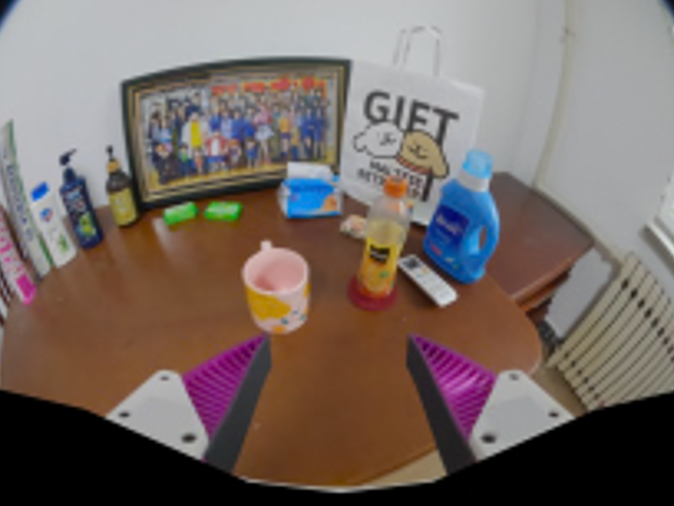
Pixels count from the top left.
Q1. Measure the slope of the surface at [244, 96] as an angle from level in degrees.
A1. 79 degrees

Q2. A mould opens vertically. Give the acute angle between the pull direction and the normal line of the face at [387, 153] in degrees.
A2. 88 degrees

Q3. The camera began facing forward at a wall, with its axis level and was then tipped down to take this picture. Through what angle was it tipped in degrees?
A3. 40 degrees

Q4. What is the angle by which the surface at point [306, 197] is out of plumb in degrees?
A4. 15 degrees

